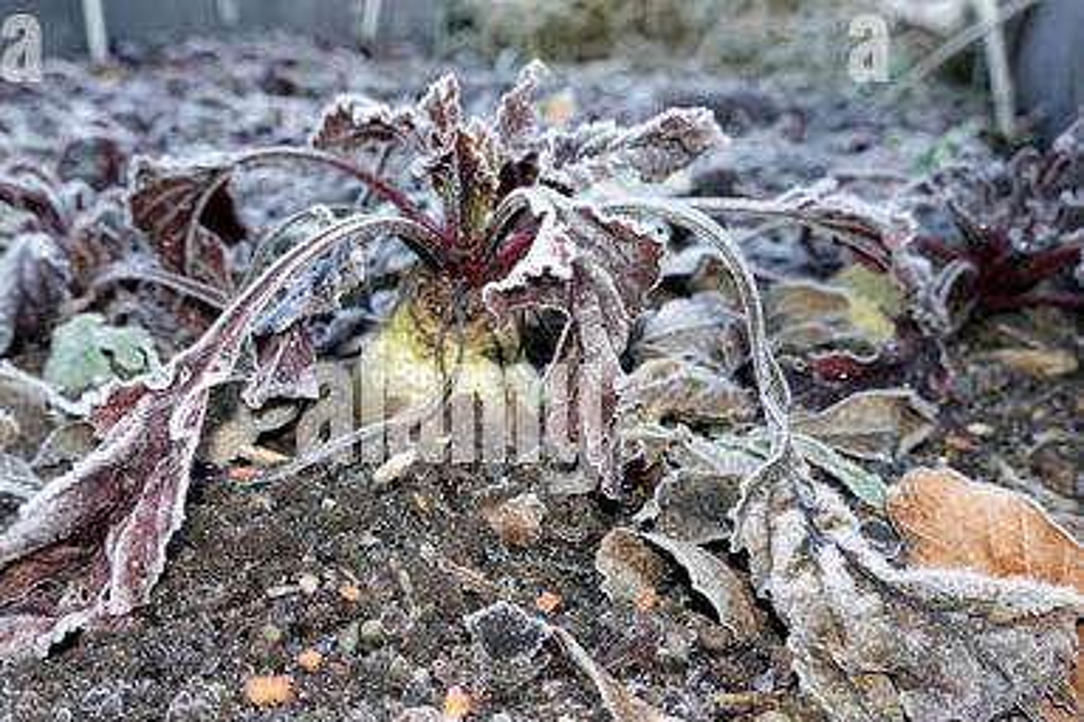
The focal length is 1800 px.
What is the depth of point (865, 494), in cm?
70.7
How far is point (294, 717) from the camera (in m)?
0.60
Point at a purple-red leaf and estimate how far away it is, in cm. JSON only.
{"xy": [588, 306], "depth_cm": 63.2}
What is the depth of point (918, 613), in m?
0.61
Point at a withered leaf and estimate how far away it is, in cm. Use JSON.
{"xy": [119, 489], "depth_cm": 62.5}
